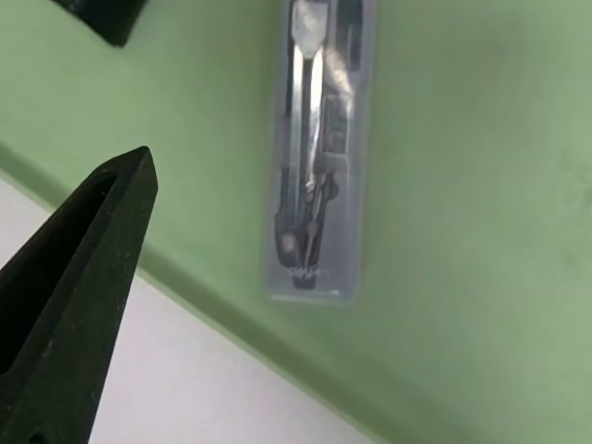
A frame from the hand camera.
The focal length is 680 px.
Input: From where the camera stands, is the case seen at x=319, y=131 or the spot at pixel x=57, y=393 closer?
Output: The spot at pixel x=57, y=393 is the nearer one.
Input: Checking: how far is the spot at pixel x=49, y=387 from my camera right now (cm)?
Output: It's roughly 8.6 centimeters from the lens.
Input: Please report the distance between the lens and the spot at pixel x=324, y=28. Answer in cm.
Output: Its depth is about 24.2 centimeters.
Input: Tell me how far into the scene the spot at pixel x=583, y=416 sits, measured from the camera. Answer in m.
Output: 0.242 meters.
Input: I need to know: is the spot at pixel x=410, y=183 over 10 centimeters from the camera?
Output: Yep.
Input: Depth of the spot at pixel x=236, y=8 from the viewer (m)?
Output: Estimated at 0.256 meters.
